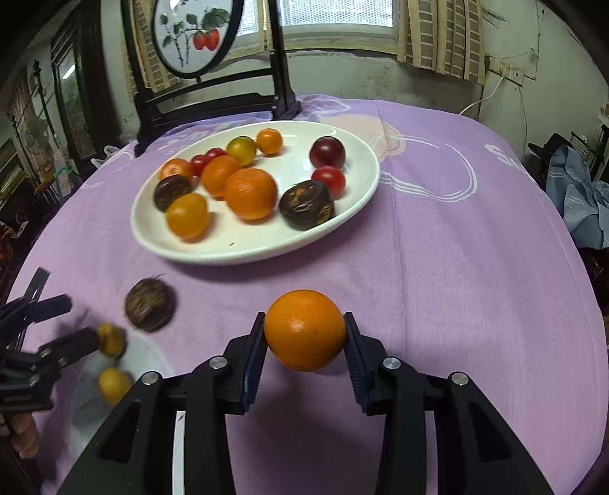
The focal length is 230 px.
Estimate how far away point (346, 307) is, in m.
0.148
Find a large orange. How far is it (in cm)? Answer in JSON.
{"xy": [214, 176], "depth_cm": 20.1}
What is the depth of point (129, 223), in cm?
22.4
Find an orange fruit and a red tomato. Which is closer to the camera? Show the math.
Orange fruit: pixel (305, 330), depth ~ 9.3 cm
Red tomato: pixel (330, 176), depth ~ 19.1 cm
Depths: 9.3 < 19.1
Answer: orange fruit
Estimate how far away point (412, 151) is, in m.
0.255
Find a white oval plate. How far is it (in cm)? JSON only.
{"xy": [231, 241], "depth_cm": 18.2}
